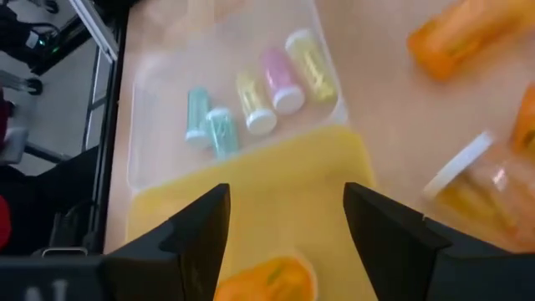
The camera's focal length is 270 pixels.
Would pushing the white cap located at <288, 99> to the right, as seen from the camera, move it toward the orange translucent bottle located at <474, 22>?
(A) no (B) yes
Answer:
B
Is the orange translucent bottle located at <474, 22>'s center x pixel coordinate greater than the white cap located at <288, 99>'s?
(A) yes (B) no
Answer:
A
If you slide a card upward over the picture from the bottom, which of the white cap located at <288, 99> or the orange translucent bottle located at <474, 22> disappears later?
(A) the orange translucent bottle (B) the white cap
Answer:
A
